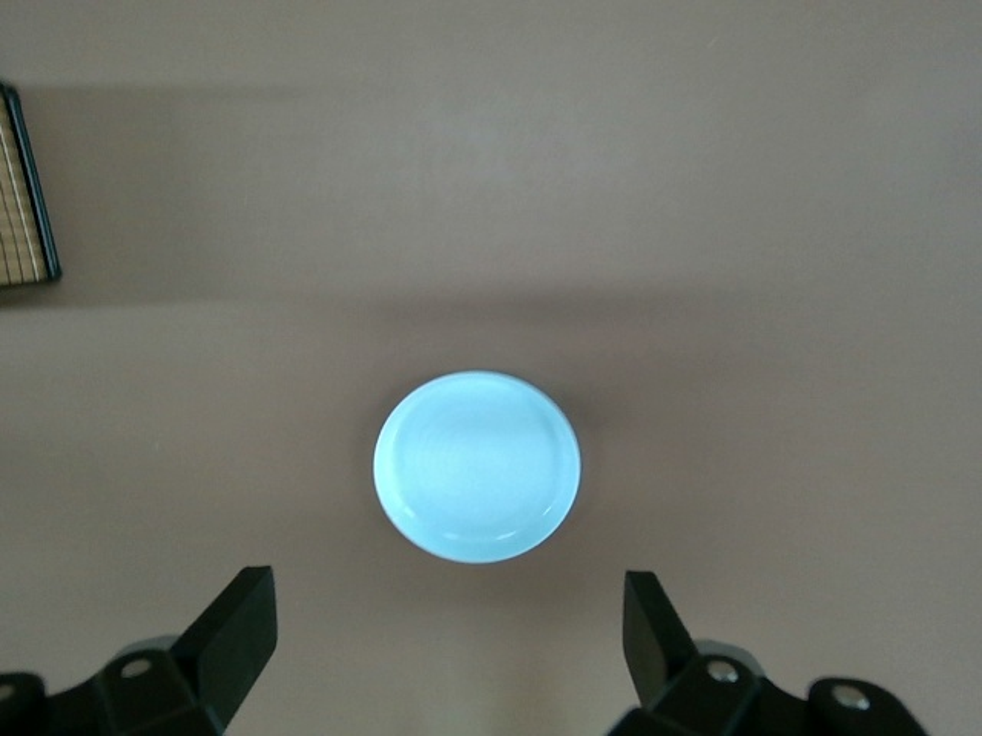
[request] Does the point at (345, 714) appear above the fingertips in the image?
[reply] no
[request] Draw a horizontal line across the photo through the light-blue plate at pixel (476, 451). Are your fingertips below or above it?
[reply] below
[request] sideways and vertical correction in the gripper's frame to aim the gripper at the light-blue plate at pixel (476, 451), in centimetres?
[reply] left: 0.3 cm / down: 6.0 cm
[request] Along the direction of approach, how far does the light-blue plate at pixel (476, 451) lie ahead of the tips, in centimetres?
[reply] 38.2 cm
